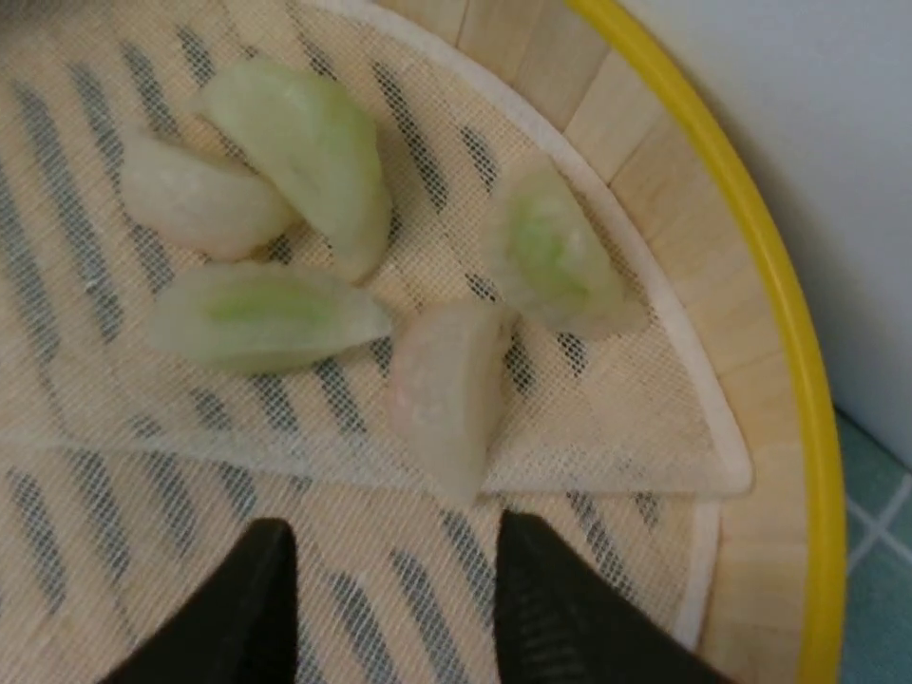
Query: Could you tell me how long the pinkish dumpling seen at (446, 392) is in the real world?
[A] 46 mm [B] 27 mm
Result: A
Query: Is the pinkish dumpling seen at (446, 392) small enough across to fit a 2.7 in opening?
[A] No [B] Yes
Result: B
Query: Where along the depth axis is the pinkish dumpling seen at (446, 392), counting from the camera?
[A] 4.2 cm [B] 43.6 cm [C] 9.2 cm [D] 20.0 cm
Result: D
